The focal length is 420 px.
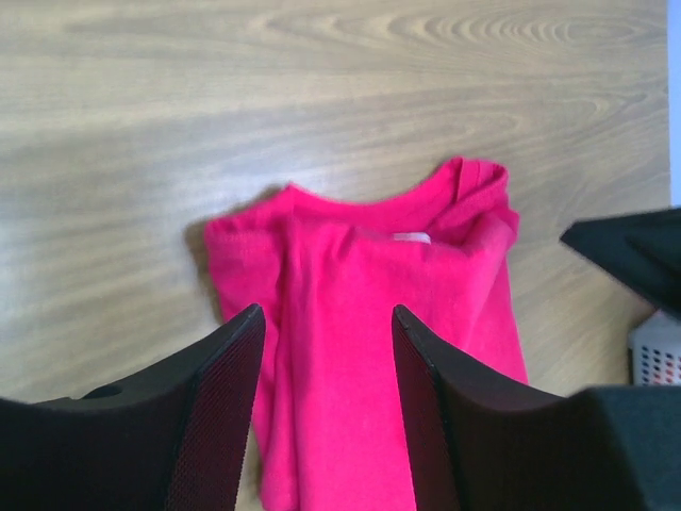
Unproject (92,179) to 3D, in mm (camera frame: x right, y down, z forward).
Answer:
(-115, -37, 188)

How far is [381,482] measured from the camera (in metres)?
0.259

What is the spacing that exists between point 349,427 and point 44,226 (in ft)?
0.613

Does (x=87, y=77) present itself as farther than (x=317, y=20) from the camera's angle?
No

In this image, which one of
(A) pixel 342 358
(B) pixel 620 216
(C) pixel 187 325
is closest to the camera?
(C) pixel 187 325

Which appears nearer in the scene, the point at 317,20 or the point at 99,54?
the point at 99,54

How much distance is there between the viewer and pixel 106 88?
7.45 inches

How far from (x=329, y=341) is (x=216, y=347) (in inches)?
5.29

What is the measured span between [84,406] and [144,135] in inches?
6.82

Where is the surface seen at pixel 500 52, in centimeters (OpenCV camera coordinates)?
(13.3, -17.6, 34.9)

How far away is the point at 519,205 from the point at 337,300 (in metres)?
0.233

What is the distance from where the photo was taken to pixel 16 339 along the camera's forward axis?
17.7cm

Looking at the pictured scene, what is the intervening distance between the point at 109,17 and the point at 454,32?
23.9 centimetres

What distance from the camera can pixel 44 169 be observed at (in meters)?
0.178

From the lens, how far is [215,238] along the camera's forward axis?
19.9cm

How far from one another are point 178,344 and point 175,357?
0.131 m

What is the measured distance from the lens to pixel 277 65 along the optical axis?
0.773 ft

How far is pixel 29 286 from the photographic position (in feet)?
0.583

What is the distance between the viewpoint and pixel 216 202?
22.1cm

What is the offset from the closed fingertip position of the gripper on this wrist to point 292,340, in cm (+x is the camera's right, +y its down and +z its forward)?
(-2.1, 2.4, 7.3)

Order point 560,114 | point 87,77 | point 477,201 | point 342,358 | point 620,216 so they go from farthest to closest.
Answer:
point 560,114, point 477,201, point 620,216, point 342,358, point 87,77

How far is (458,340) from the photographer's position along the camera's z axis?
25.0 cm

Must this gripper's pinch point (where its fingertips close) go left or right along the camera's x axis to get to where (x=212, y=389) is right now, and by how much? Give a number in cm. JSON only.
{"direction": "left", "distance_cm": 2.1}

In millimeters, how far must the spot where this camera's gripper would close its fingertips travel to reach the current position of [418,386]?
63

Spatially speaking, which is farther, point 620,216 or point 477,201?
point 477,201

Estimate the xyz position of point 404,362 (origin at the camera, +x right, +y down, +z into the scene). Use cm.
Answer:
(1.6, 2.7, 11.1)

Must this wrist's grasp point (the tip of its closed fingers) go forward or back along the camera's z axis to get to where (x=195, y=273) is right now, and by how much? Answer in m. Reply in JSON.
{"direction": "forward", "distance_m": 0.069}
